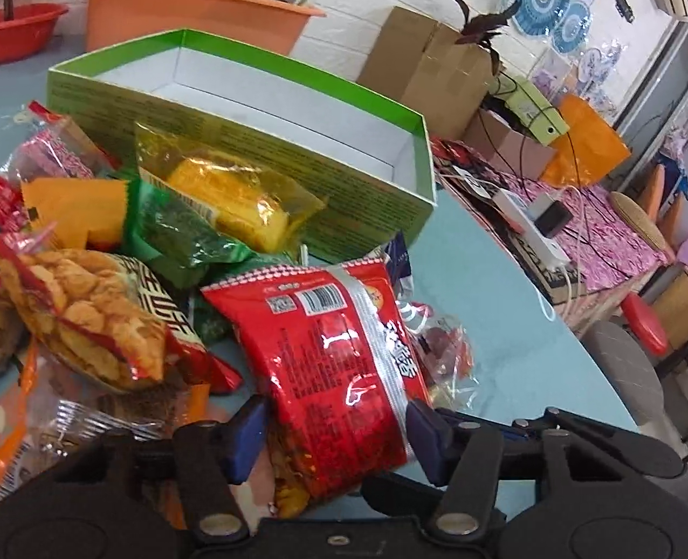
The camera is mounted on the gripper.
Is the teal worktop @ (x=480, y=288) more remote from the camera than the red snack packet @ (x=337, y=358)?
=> yes
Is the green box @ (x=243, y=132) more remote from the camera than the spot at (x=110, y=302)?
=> yes
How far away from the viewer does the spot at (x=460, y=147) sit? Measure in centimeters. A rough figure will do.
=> 87
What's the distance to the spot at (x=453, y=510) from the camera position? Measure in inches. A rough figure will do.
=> 2
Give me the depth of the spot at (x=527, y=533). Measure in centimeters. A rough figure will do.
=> 5
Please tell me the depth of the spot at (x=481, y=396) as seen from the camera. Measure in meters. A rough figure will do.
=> 0.23
